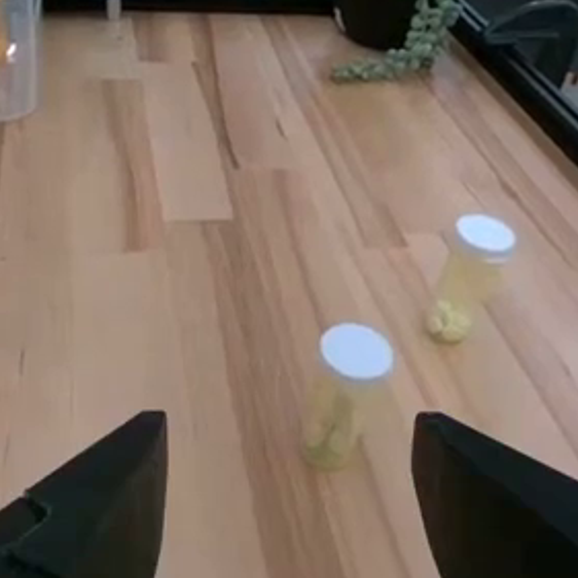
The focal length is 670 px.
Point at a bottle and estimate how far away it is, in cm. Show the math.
Location: (480, 239)
Edges: (443, 268), (491, 292)
Span in the image = √((491 - 443)² + (292 - 268)²) = 54 px
Actual span ≈ 2.5 cm
Distance = focal length × actual span / span in the image = 670 × 2.5 / 54 = 31.0 cm
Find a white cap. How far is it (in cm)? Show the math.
Location: (352, 346)
Edges: (321, 352), (391, 352)
Span in the image = 391 - 321 = 70 px
Actual span ≈ 2.5 cm
Distance = focal length × actual span / span in the image = 670 × 2.5 / 70 = 23.9 cm
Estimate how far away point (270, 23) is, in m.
0.60
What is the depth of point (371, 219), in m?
0.40
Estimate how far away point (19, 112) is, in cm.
44.3
